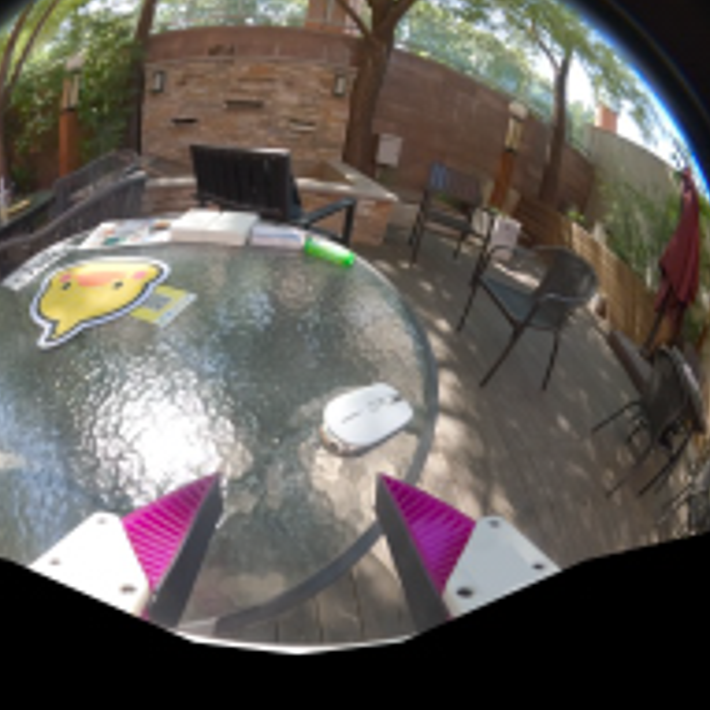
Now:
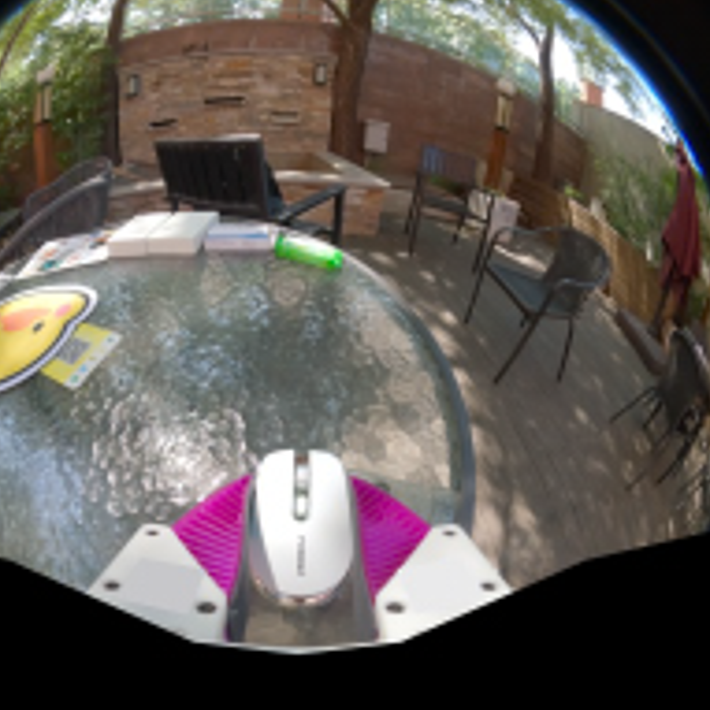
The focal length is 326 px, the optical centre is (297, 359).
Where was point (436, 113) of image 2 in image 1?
[448, 130]
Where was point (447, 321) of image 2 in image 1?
[441, 328]
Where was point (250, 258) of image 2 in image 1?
[285, 254]
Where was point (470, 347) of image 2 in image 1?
[460, 352]
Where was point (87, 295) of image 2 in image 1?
[159, 266]
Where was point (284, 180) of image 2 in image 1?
[300, 187]
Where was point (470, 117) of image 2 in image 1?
[481, 136]
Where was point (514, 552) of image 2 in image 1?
hidden
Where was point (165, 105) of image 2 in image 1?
[188, 104]
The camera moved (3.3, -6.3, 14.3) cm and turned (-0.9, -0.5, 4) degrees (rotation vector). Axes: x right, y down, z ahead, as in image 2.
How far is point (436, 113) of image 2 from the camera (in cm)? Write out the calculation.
Same point in image 1: (448, 130)
Lens distortion: too large to triangulate
Estimated depth ~ 332.0 cm
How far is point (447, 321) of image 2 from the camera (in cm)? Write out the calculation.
Same point in image 1: (441, 328)
Lens distortion: too large to triangulate
Estimated depth ~ 165.1 cm
